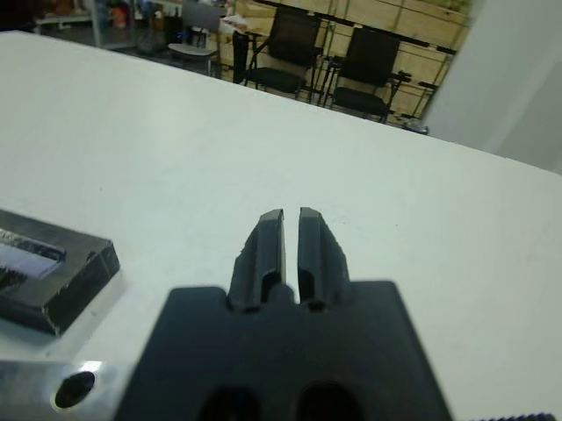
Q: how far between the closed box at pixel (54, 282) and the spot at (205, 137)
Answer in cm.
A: 27.4
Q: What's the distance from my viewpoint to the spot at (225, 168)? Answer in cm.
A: 31.6
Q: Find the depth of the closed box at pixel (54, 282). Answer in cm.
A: 14.1
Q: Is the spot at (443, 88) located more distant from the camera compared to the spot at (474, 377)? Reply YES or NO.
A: YES
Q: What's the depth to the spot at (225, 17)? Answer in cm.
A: 242.3
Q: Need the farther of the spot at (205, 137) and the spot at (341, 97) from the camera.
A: spot at (341, 97)
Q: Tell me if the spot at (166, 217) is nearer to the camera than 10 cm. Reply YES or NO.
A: NO
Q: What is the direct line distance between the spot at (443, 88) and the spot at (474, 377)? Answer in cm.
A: 274.1
